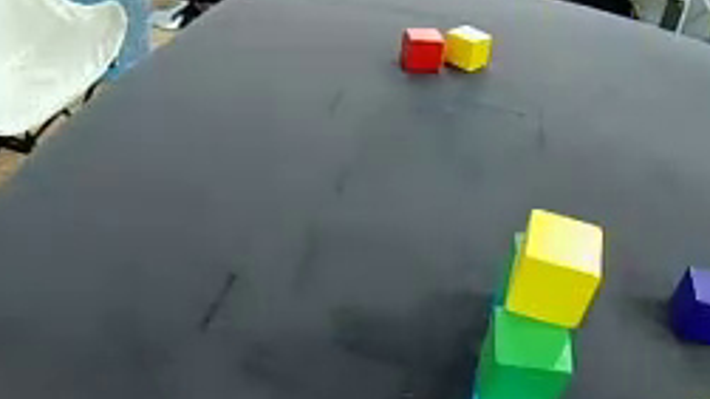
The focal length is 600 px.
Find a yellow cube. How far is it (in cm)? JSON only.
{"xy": [555, 281], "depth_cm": 21.9}
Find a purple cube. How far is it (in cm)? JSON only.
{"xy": [705, 301], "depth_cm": 30.5}
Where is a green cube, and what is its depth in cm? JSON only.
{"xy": [521, 372], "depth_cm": 21.6}
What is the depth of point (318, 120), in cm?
43.2
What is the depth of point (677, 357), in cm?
31.1
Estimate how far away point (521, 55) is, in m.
0.596
